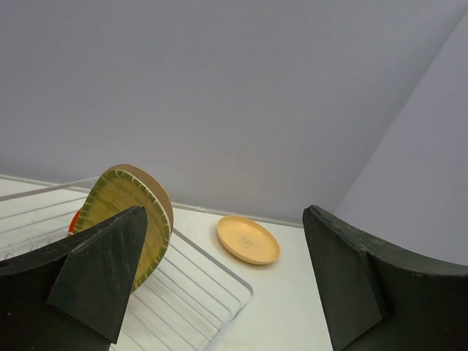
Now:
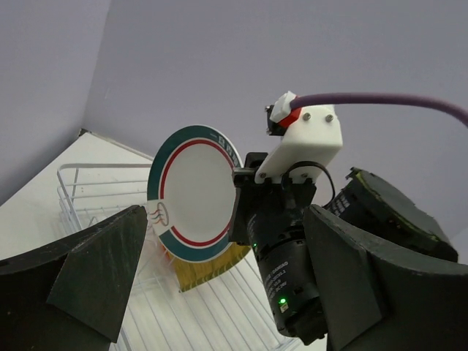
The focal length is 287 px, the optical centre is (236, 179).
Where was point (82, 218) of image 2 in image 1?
out of view
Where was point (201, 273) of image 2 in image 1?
hidden
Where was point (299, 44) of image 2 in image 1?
[177, 40]
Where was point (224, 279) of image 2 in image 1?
[150, 285]
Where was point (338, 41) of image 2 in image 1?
[214, 34]
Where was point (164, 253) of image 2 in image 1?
hidden
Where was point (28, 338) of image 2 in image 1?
on the gripper
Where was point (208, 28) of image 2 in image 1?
[75, 31]
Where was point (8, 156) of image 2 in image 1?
out of view
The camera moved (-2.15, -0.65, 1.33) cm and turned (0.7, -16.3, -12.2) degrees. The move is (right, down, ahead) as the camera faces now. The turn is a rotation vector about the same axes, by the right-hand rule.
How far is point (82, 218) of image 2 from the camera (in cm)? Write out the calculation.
Same point in image 1: out of view, so can't triangulate
Estimated depth ≈ 51.8 cm
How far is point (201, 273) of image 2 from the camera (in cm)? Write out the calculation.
Same point in image 1: hidden, so can't triangulate
Estimated depth ≈ 45.9 cm
